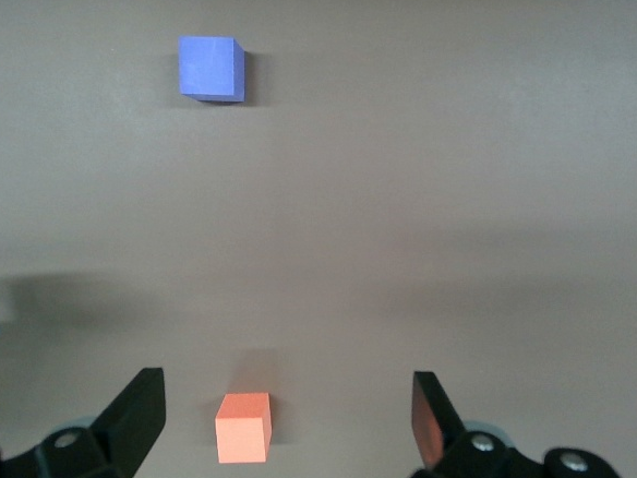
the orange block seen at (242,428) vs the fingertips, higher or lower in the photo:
Lower
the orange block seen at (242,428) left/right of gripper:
Left
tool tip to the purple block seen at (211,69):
39 cm
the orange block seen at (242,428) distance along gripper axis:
34 cm
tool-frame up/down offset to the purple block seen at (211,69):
Up 19 cm
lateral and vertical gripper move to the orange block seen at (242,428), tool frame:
Left 8 cm, down 24 cm
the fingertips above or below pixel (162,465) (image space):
Above
